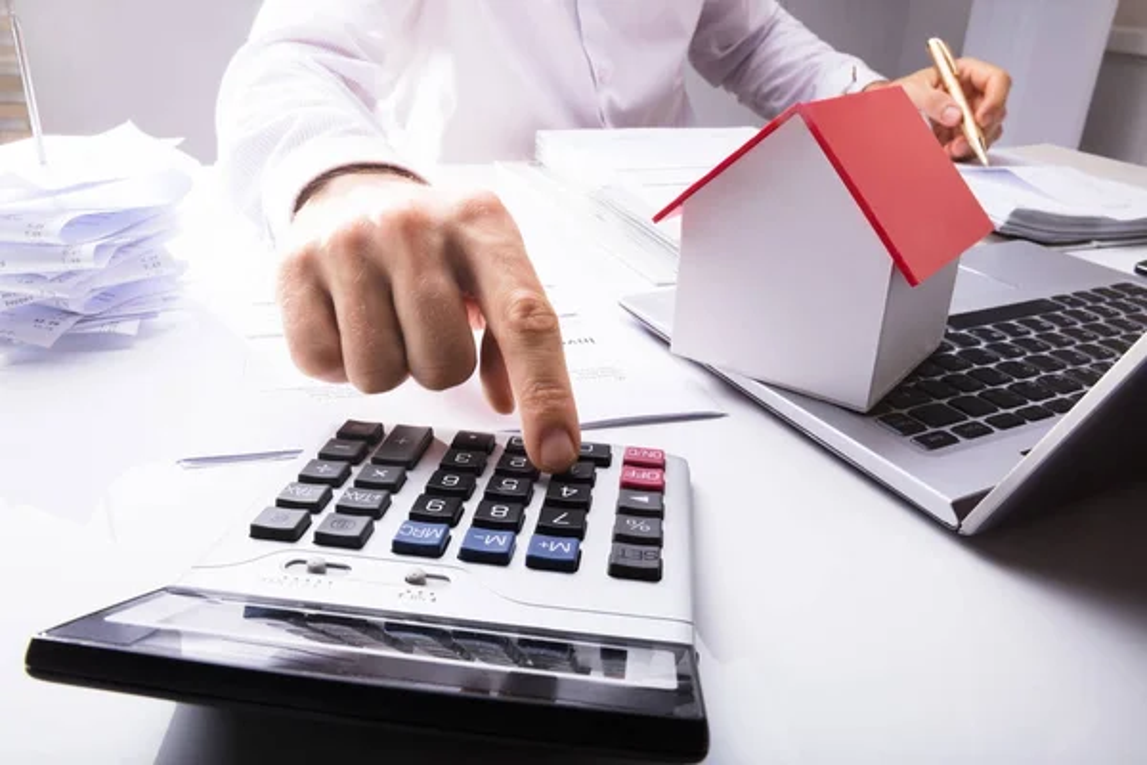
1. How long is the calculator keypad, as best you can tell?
5.1 inches
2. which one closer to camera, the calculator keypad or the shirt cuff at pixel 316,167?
the calculator keypad
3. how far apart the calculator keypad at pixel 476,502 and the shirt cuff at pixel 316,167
9.3 inches
